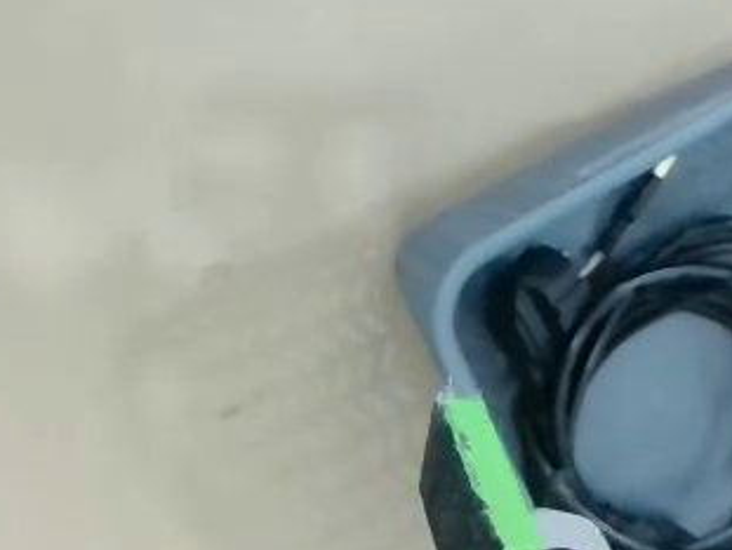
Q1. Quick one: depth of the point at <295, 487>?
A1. ~364 millimetres

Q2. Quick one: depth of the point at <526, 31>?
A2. ~350 millimetres

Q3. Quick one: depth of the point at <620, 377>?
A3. ~375 millimetres

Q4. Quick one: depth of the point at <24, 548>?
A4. ~352 millimetres

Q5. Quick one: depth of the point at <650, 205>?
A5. ~364 millimetres

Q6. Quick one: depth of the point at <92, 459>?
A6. ~351 millimetres

